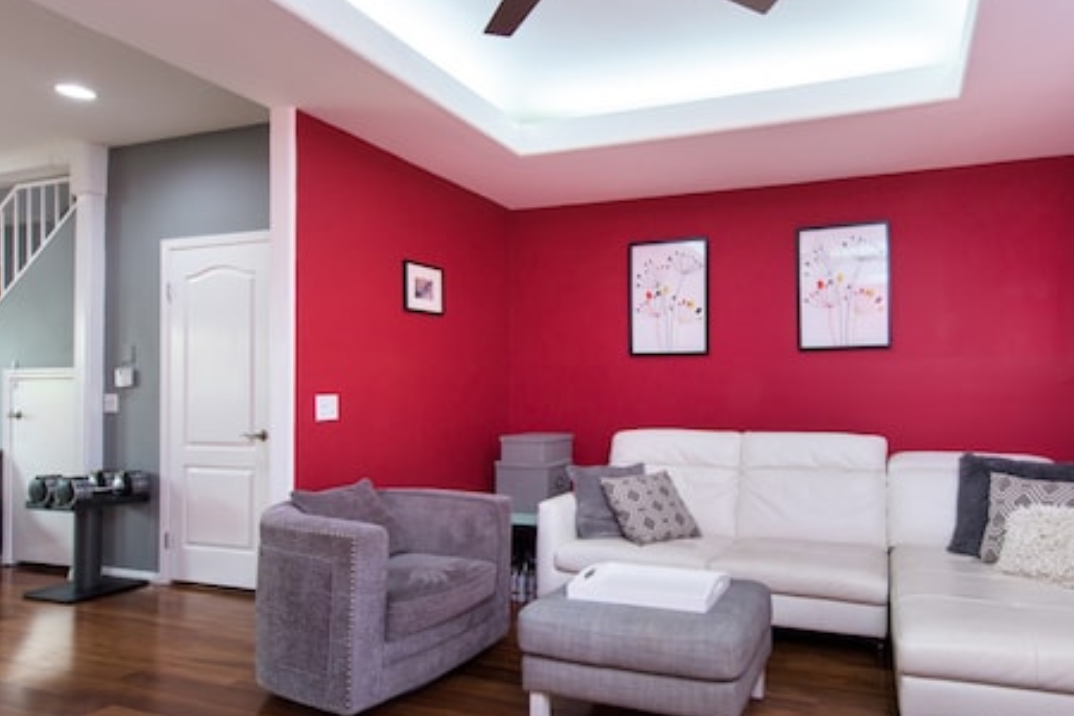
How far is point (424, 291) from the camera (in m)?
4.164
